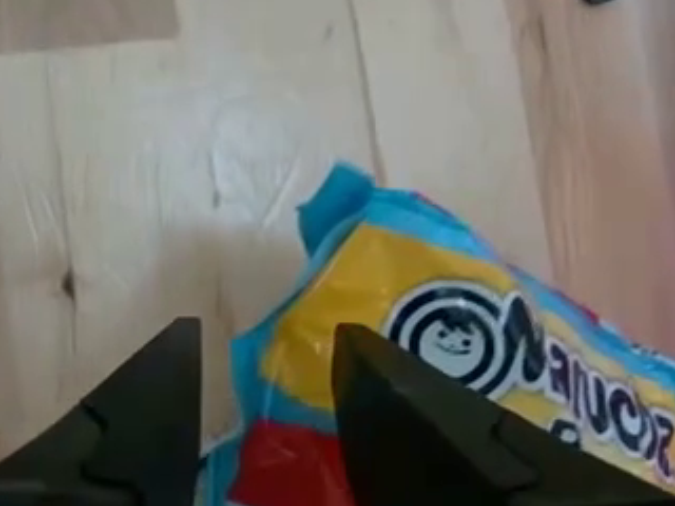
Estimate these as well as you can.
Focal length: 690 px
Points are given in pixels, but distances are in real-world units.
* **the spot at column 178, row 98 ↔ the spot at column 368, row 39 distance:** 5.0 cm
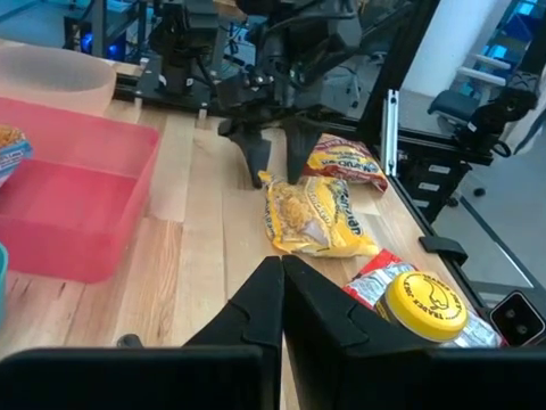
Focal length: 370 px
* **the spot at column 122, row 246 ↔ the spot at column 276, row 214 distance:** 17.1 cm
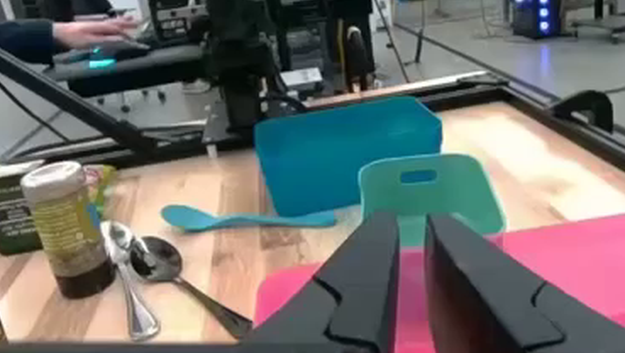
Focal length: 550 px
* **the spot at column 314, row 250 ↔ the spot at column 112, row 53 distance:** 90.2 cm
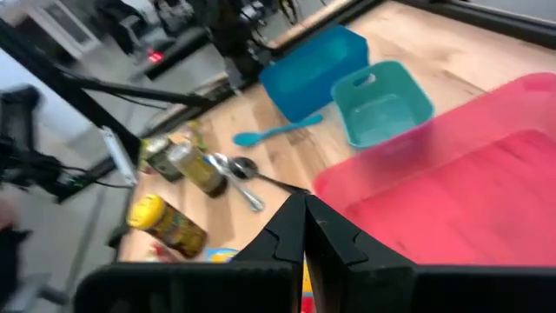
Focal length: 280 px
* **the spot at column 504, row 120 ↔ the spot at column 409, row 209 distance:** 13.9 cm
